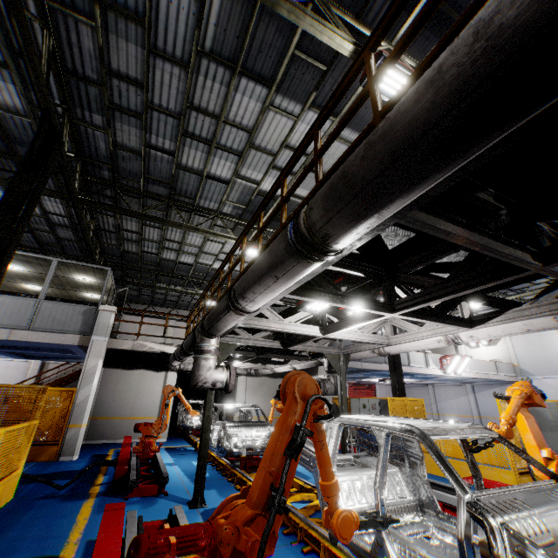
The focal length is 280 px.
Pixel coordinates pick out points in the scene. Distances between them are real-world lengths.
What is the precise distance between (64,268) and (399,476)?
46.9 feet

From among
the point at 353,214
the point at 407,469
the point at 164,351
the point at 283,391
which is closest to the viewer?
the point at 353,214

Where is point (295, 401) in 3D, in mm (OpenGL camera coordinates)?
(144, -1092, -2486)

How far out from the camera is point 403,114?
1.42m

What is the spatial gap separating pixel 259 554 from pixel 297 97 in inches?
330

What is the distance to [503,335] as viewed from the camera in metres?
5.03

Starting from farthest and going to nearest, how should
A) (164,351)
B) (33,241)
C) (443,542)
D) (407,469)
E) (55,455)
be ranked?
1. (33,241)
2. (164,351)
3. (55,455)
4. (407,469)
5. (443,542)

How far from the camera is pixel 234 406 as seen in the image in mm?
9898

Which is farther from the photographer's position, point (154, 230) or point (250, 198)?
point (154, 230)

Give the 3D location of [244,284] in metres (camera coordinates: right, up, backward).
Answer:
(-0.43, -0.07, -3.50)

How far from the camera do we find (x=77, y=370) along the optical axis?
1797 centimetres

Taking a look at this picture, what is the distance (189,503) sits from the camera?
18.9 ft

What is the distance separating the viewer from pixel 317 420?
2.76 meters

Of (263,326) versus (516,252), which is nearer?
(516,252)

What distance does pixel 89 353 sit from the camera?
10.6 meters

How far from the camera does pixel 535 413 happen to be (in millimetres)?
7863

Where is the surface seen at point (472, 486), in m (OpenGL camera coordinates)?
(5.29, -5.70, -7.65)

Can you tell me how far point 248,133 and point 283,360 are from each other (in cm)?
877

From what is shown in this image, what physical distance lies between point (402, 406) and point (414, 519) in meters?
7.64

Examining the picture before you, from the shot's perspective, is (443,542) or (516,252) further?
(443,542)

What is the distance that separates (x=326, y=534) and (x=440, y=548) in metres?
1.51

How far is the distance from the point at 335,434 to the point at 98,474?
25.4 feet

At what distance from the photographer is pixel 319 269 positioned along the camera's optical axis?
304cm
